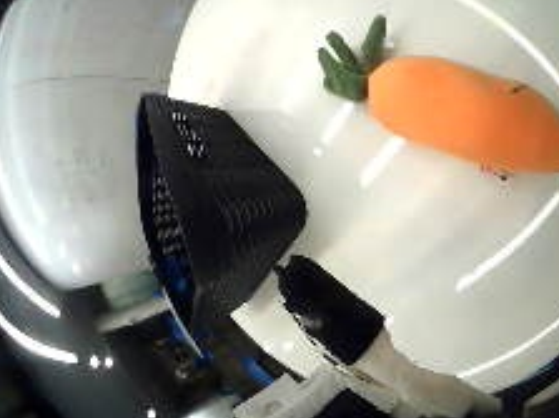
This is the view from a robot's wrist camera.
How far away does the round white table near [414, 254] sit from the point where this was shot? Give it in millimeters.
141 millimeters
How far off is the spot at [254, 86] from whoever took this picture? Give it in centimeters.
23.1 centimeters
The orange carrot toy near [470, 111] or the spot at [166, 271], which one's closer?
The orange carrot toy near [470, 111]
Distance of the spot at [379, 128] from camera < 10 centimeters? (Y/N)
N
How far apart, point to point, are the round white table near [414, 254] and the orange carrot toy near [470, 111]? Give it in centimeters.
12.6 centimeters
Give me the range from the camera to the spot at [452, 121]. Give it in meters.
0.065 meters
